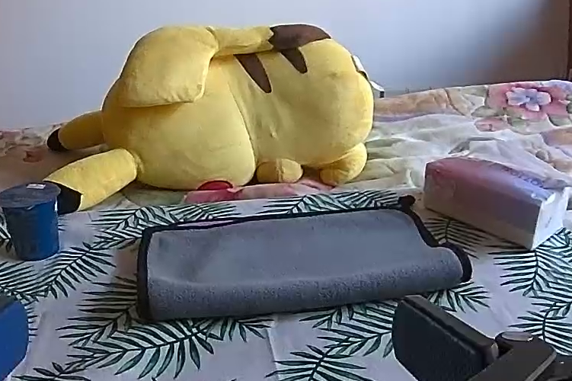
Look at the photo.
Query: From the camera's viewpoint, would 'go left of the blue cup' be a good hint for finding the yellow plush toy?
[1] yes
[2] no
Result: 2
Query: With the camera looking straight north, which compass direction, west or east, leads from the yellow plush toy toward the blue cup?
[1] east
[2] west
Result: 2
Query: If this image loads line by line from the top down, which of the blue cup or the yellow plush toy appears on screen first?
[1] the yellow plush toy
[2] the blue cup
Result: 1
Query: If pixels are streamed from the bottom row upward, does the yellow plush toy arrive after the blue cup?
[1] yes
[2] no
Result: 1
